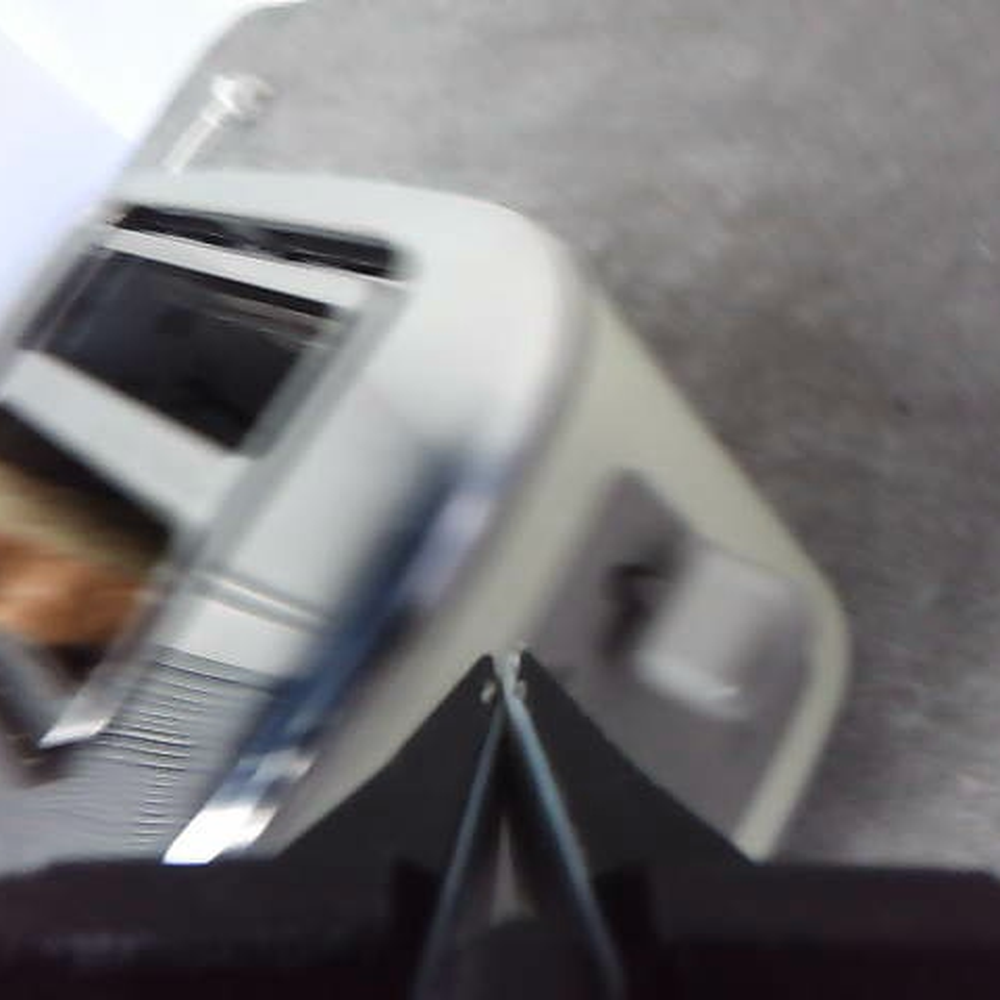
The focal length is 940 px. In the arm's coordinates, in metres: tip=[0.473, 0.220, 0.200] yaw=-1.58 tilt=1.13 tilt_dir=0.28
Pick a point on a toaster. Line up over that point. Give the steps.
Toaster: at (398, 448)
Going straight down, the gripper lands at: (849, 984)
Error right in the image: about -0.016 m
Error up in the image: about 0.049 m
Image right, in the arm's axes = (cos(yaw), sin(yaw)) = (cos(-1.58), sin(-1.58)) = (-0.009, -1.000)
Image up, in the arm's axes = (-sin(yaw), cos(yaw)) = (1.000, -0.009)
Move = error right * image right + error up * image up = -0.016 * (-0.009, -1.000) + 0.049 * (1.000, -0.009) = (0.049, 0.016) m
Goal = tip + move = (0.473, 0.220) + (0.049, 0.016) = (0.522, 0.236) m
Distance to move = sqrt(0.049^2 + 0.016^2) = 0.052 m
Lined up to begin with (within 0.02 m)? 0.052 >= 0.02, so no
